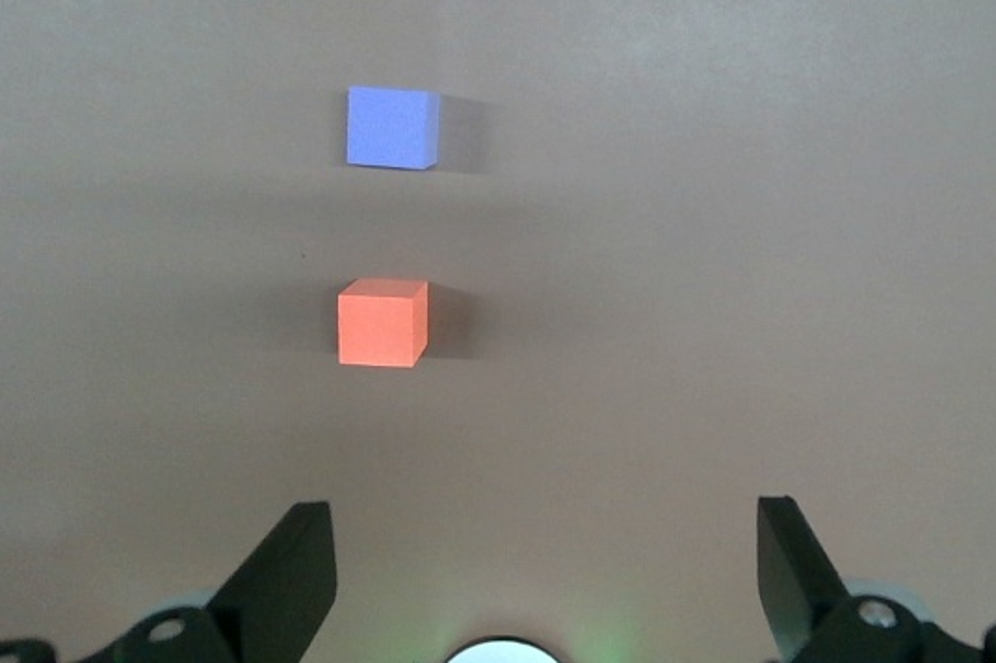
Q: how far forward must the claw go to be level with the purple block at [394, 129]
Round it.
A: around 0.41 metres
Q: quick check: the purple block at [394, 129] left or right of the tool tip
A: left
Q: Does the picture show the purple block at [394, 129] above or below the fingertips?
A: above
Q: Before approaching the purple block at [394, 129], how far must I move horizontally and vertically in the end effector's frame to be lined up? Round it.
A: left 0.14 metres and up 0.11 metres
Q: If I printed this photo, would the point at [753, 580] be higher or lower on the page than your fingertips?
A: lower
